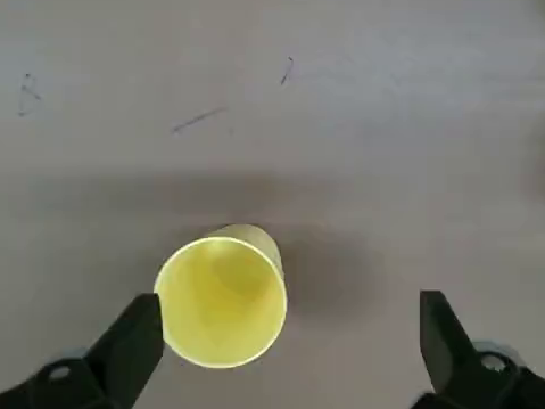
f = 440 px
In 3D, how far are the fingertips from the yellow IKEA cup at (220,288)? 0.182 m
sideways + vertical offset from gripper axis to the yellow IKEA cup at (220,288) left: 0.063 m, then down: 0.071 m
